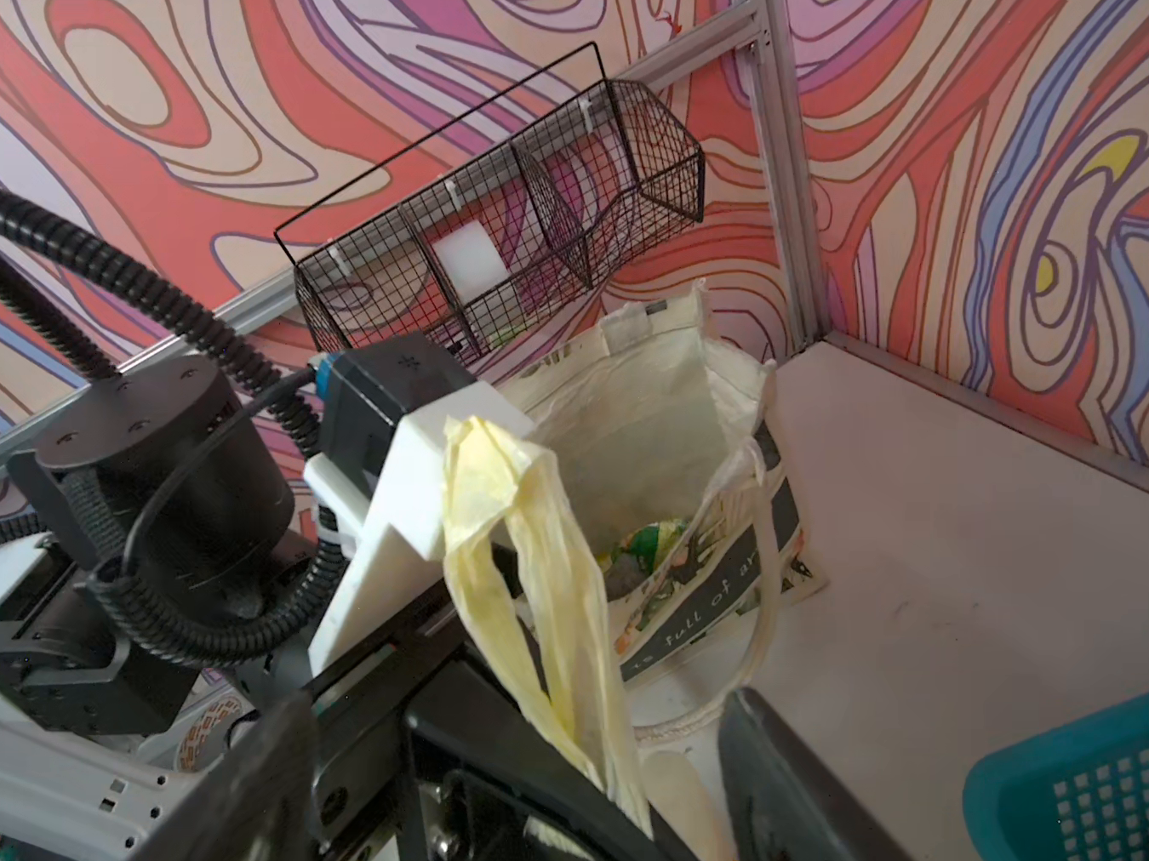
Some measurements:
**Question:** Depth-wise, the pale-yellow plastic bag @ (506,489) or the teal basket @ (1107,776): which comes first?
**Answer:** The pale-yellow plastic bag

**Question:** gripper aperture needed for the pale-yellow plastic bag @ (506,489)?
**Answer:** 2.9 centimetres

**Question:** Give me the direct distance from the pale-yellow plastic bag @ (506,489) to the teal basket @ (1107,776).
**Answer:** 37.6 centimetres

